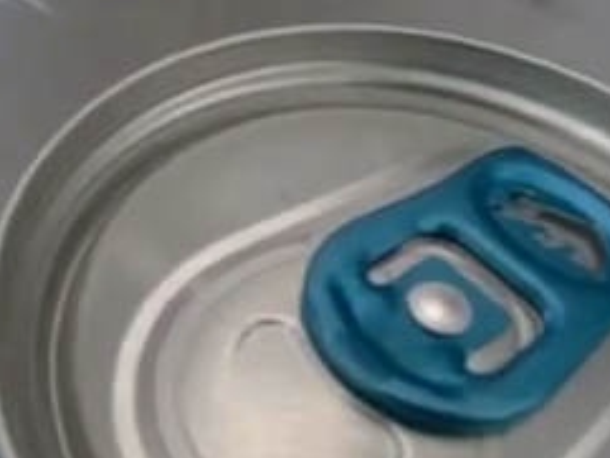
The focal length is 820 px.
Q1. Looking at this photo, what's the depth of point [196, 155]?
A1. ~12.7 cm

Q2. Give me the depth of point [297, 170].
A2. ~13.0 cm

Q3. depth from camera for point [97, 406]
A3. ~9.8 cm

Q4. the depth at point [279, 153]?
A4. ~13.1 cm

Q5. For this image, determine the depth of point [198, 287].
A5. ~11.5 cm

